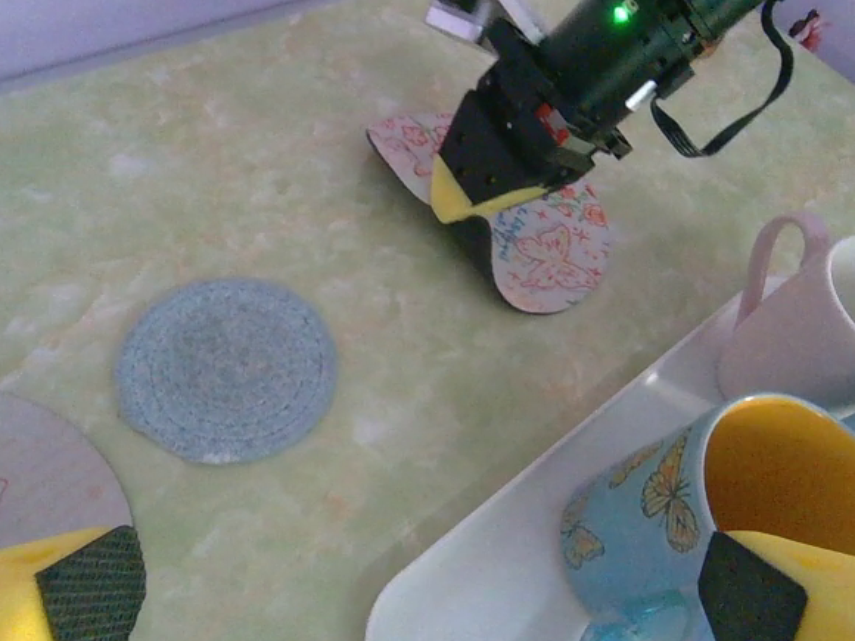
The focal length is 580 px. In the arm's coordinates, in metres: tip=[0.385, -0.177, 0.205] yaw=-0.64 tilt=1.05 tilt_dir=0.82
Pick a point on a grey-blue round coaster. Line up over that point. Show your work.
Grey-blue round coaster: at (227, 367)
Spot straight below the gripper: (338, 619)
Gap right in the picture: about -0.066 m
Gap up in the picture: about 0.114 m
Picture right, in the arm's axes = (cos(yaw), sin(yaw)) = (cos(-0.64), sin(-0.64)) = (0.802, -0.597)
Picture up, in the arm's axes = (-sin(yaw), cos(yaw)) = (0.597, 0.802)
Move = gap right * picture right + gap up * picture up = -0.066 * (0.802, -0.597) + 0.114 * (0.597, 0.802) = (0.015, 0.131) m
New position = tip + move = (0.385, -0.177) + (0.015, 0.131) = (0.400, -0.046) m
Distance to move = sqrt(0.015^2 + 0.131^2) = 0.132 m
Already lined up (within 0.02 m)? 0.132 >= 0.02, so no
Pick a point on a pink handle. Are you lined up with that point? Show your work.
Pink handle: at (811, 224)
Spot straight below the gripper: (338, 619)
Gap right in the picture: about 0.232 m
Gap up in the picture: about 0.192 m
Picture right, in the arm's axes = (cos(yaw), sin(yaw)) = (cos(-0.64), sin(-0.64)) = (0.802, -0.597)
Picture up, in the arm's axes = (-sin(yaw), cos(yaw)) = (0.597, 0.802)
Move = gap right * picture right + gap up * picture up = 0.232 * (0.802, -0.597) + 0.192 * (0.597, 0.802) = (0.301, 0.015) m
New position = tip + move = (0.385, -0.177) + (0.301, 0.015) = (0.686, -0.162) m
Distance to move = sqrt(0.301^2 + 0.015^2) = 0.301 m
Lined up (within 0.02 m)? 0.301 >= 0.02, so no
